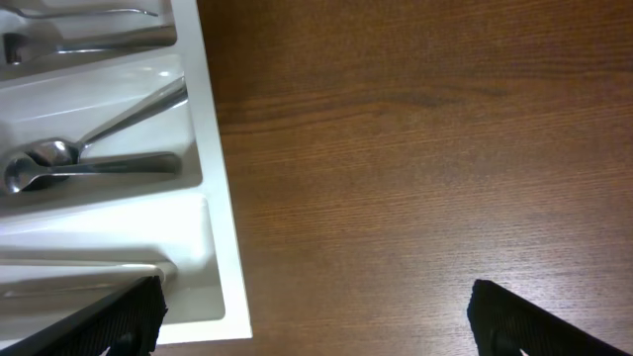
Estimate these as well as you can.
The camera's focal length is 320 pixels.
> Could you estimate how far the spoon @ <23, 169> is from the fingertips of the gripper, in metres? Roughly is fine.
0.34 meters.
